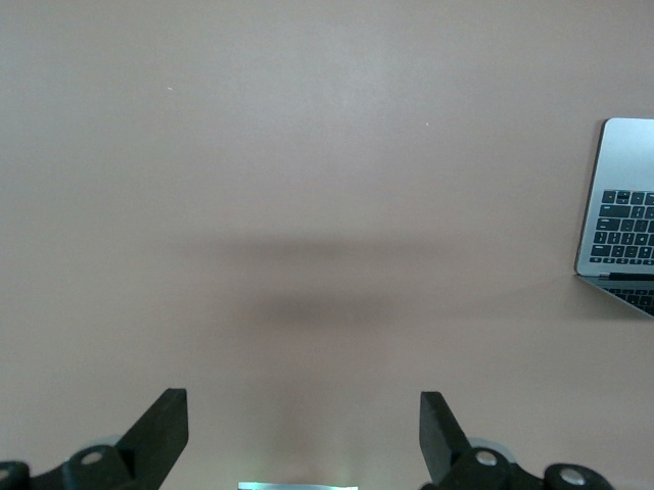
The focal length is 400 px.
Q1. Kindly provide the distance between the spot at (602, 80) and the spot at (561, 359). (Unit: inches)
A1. 15.3 inches

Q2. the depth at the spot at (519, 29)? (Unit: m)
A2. 0.480 metres

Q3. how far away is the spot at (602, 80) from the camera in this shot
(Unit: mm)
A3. 494 millimetres

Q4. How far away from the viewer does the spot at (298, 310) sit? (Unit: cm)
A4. 56.5 centimetres

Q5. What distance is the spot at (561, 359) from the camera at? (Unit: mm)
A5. 584 millimetres

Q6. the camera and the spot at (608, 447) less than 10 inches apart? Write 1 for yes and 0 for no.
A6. 0

